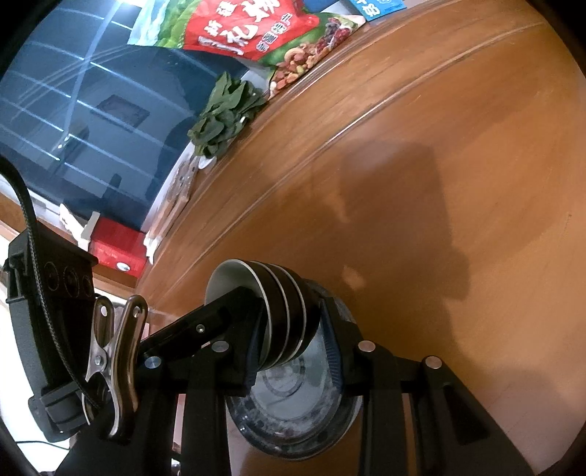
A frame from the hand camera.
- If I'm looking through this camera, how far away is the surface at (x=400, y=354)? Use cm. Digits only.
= 13.5
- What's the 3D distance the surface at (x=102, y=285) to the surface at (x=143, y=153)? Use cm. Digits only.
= 44.0
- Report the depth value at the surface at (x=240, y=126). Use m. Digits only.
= 0.249
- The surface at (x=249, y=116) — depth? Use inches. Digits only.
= 10.0
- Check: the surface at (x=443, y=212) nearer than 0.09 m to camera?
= no
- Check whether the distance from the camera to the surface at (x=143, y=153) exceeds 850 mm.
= no
